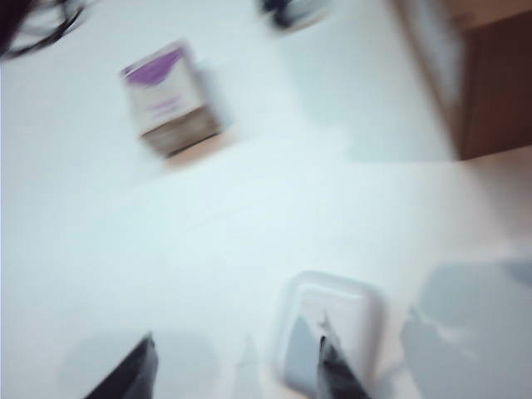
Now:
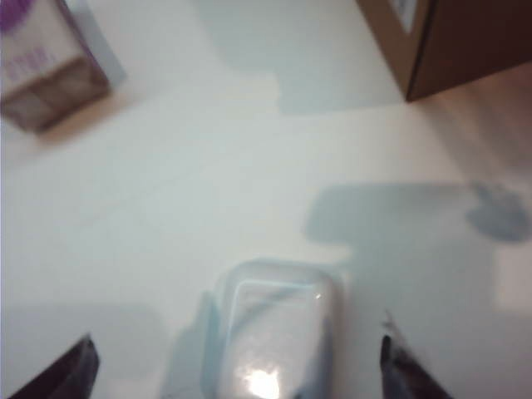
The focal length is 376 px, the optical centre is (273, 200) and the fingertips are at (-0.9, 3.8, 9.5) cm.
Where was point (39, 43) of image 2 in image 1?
[177, 93]
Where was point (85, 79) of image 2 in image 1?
[205, 121]
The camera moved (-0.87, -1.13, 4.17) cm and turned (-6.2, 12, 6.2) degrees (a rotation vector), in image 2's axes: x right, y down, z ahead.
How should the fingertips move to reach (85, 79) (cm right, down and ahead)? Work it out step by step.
Match in image 1: (205, 121)
Lens distortion: small
With the camera's turn undone = (205, 121) rotated by (6.2, -12, -6.2) degrees = (104, 84)
Parallax in x = 104 - 85 = 19 px
Pixels from centre = 104 - 273 = -169 px
Depth = (focal length · move right - pixels from centre · move ahead) / parallax = (376 · (-0.87) - (-169) · 4.17) / 19 = (-327.12 - (-704.73)) / 19 = 377.61 / 19 = 19.9 cm
Right of the camera = (x - centre x) · depth / focal length = (85 - 273) · 19.9 / 376 = -9.9 cm
Down from the camera = (y - centre y) · depth / focal length = (79 - 200) · 19.9 / 376 = -6.4 cm
From the fingertips = (right, down, depth) - fingertips = (-9.9, -6.4, 19.9) - (-0.9, 3.8, 9.5) = (-9.0, -10.2, 10.4) cm
Is that point where the fingertips would close? no
